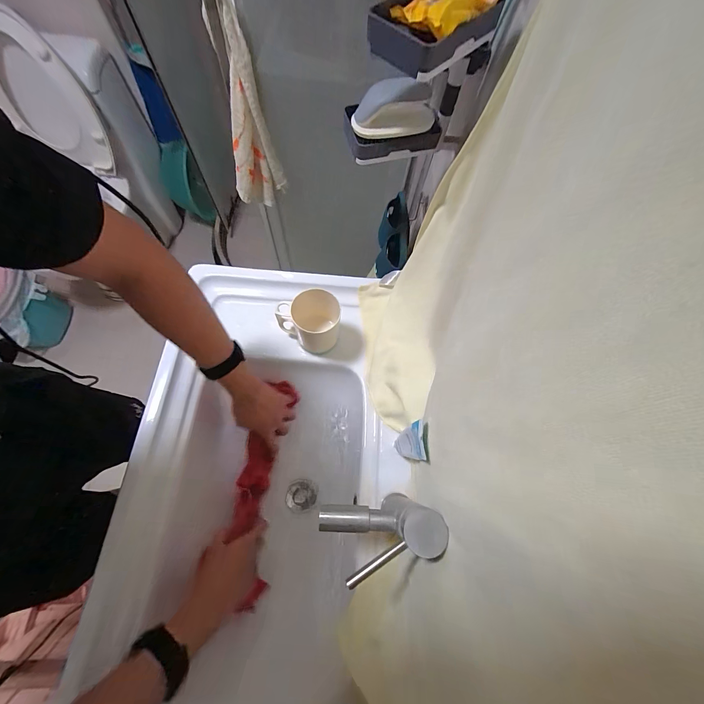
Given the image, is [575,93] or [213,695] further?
[213,695]

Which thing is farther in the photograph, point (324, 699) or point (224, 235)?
point (224, 235)

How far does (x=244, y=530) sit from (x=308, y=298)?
1.233 feet

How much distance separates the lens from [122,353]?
1.350 m

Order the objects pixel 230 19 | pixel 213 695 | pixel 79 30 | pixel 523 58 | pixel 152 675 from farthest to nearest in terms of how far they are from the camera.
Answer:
1. pixel 79 30
2. pixel 230 19
3. pixel 213 695
4. pixel 152 675
5. pixel 523 58

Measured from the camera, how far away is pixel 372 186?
851 millimetres

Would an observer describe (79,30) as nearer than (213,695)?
No

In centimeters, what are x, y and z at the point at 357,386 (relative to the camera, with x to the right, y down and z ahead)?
(1.0, 6.9, 61.2)

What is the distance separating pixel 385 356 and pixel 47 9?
1652 millimetres

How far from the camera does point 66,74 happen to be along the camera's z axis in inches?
38.08

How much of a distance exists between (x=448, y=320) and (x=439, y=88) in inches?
12.40

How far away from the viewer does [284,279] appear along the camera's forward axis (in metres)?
0.594

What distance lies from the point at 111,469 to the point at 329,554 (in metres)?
0.507

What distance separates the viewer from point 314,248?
1113 millimetres

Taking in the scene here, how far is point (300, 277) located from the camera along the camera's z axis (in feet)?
1.946

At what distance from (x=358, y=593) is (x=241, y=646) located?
18.3 centimetres

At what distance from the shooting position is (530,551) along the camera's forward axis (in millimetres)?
330

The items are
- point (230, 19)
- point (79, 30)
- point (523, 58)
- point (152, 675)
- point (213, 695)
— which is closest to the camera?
point (523, 58)

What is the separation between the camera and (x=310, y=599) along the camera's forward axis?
0.498m

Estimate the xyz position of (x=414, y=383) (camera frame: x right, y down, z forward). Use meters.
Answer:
(0.103, 0.051, 0.506)

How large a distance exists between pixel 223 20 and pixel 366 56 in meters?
0.248

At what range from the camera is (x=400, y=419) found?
51.1 cm

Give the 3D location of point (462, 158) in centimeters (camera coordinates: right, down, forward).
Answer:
(13.5, -23.6, 37.3)
